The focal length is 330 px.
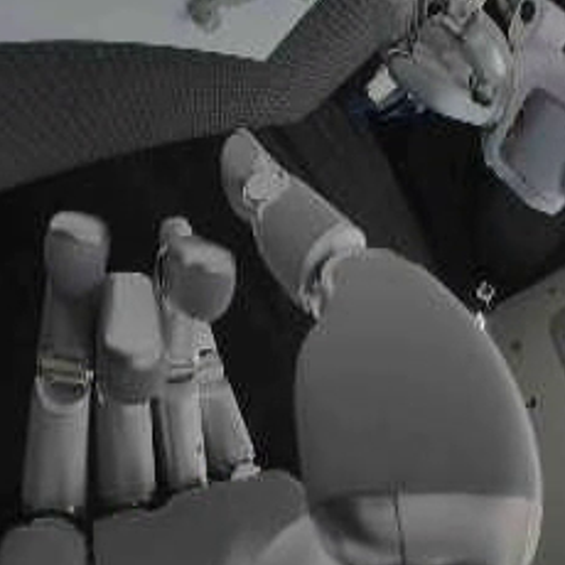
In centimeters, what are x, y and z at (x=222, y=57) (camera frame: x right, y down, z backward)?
(-5.8, -18.0, -29.8)

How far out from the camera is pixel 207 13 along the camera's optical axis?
0.20 metres

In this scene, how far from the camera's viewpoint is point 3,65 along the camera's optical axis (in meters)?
0.12

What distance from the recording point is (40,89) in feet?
0.53

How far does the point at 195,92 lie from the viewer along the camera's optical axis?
1.047 ft

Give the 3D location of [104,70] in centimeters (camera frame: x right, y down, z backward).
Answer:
(-12.4, -12.1, -19.3)

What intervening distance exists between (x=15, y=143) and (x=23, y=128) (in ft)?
0.04

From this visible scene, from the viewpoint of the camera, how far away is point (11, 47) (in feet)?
0.40

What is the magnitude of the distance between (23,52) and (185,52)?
0.14 metres

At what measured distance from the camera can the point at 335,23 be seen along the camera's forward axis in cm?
39.2

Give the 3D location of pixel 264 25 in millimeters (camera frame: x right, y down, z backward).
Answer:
(-16, -204, -291)

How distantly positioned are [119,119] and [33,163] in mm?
83

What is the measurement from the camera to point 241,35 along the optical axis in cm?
28.1

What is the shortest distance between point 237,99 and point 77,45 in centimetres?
27.6

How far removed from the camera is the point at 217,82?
0.33m

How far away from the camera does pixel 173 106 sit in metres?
0.31

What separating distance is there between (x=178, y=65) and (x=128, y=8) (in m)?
0.10
